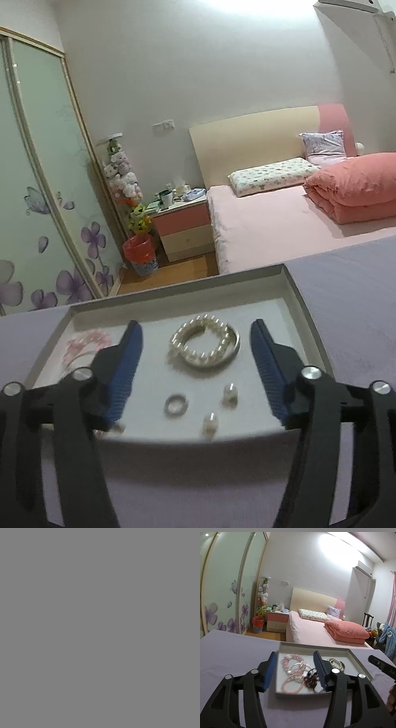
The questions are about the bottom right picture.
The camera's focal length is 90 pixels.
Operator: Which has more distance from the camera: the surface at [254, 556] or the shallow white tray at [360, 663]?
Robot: The surface at [254, 556], by depth.
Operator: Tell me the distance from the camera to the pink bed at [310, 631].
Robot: That's 1.372 m.
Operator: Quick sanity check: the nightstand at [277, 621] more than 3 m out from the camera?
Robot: No.
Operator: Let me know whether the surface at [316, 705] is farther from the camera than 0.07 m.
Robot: Yes.
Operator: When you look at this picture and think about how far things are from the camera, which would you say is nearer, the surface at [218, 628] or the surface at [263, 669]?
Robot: Closer: the surface at [263, 669]
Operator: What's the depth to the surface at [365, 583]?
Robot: Around 2.196 m.
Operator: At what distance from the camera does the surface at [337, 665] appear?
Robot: Roughly 0.325 m.
